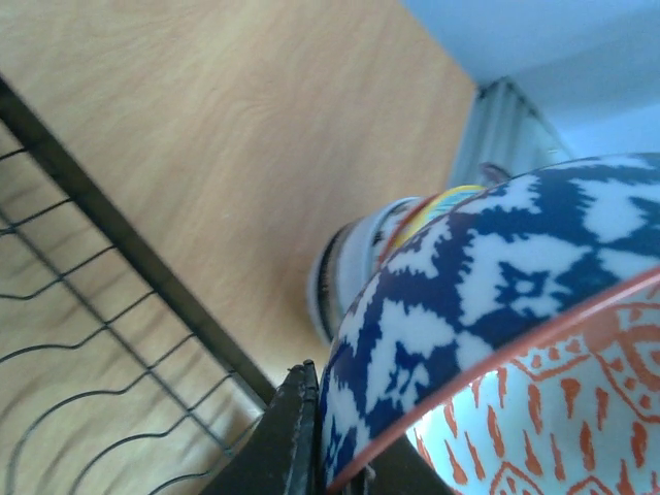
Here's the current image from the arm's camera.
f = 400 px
Prompt: What's the front-to-back distance from the point at 489,397 to the point at 145,475, relative to the camera? Report lengths in inches. Roughly is fine. Answer in JSON.
Response: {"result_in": 5}

Prompt: What's the depth of the point at 496,425 in this frame? Report lengths in inches. Roughly is fine. Answer in JSON.
Response: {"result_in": 5}

Prompt: Let me check the distance from the point at 305,88 to the point at 145,475. Report lengths in inches. Roughly is fine. Answer in JSON.
Response: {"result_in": 13}

